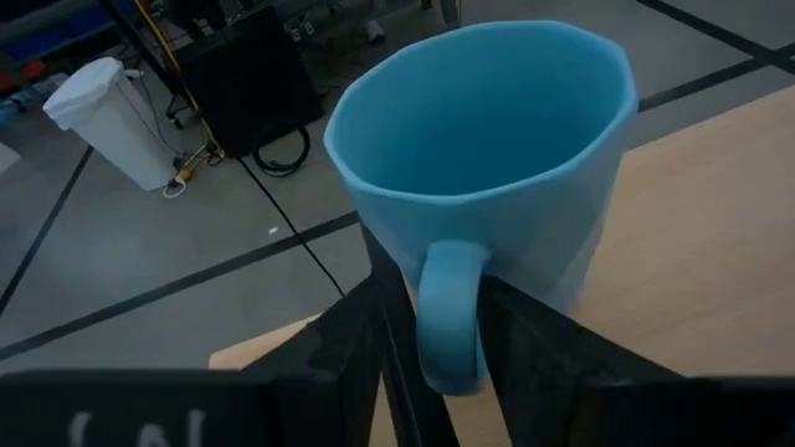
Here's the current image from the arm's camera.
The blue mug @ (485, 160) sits 0.082 m from the gripper's fingertips.
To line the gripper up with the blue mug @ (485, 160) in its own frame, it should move 0.026 m right and 0.024 m up.
